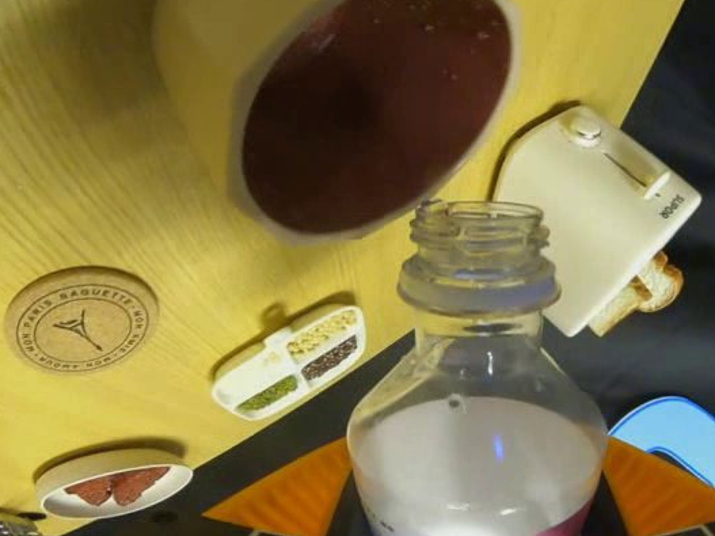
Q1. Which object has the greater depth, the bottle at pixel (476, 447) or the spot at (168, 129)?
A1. Farther: the spot at (168, 129)

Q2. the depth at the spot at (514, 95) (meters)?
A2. About 0.314 meters.

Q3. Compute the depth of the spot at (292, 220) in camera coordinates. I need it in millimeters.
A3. Maybe 109 millimeters.

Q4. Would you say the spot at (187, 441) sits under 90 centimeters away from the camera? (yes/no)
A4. Yes.

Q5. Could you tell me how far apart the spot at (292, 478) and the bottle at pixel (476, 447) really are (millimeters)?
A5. 59 millimeters or so.

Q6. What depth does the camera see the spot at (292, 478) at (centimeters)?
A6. Close to 11.3 centimeters.

